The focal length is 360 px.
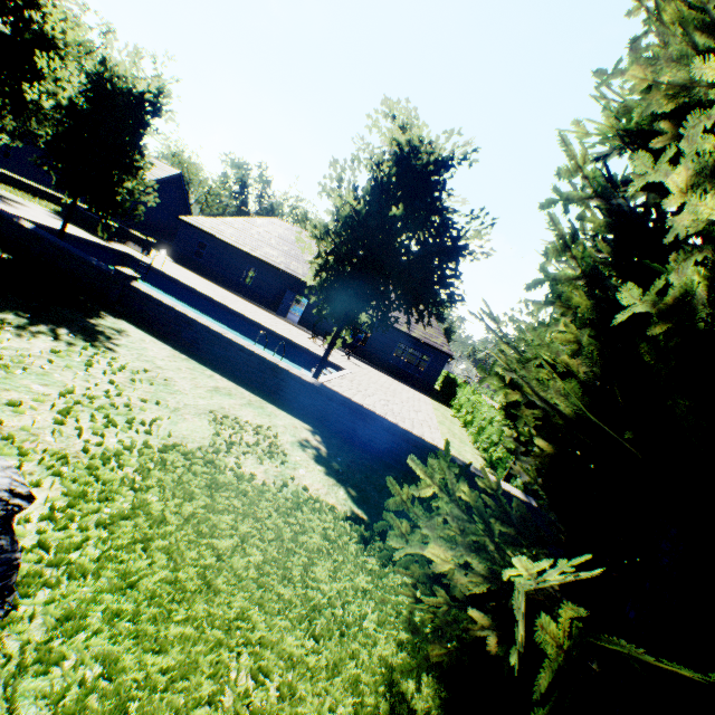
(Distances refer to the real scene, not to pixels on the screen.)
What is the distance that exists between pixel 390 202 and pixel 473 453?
9.92m

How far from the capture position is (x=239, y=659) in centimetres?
255

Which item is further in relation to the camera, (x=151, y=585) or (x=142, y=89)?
(x=142, y=89)

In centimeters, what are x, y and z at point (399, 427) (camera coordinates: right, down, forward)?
(97, 161, 824)

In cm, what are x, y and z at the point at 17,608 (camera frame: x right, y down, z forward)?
(-213, 157, 224)

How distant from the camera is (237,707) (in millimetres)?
2283

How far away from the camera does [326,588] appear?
141 inches

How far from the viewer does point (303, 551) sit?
12.9 ft

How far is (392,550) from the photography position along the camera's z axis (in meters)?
3.74

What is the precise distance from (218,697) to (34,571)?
1506 millimetres

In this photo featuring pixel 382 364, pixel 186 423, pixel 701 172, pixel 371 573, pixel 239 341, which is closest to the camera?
pixel 701 172

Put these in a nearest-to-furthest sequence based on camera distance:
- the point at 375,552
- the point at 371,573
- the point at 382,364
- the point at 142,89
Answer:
the point at 371,573
the point at 375,552
the point at 142,89
the point at 382,364

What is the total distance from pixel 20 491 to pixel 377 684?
301cm

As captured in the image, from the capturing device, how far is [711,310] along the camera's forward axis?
235 cm

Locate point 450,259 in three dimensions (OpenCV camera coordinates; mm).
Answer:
(2344, -2457, 8984)

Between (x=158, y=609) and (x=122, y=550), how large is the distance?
655 millimetres

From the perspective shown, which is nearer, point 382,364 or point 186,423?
point 186,423

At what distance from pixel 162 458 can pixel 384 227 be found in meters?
6.78

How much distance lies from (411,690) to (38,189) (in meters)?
33.7

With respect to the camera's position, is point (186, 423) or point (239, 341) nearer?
point (186, 423)

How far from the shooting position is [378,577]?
163 inches

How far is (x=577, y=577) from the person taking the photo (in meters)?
2.07

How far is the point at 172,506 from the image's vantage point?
140 inches
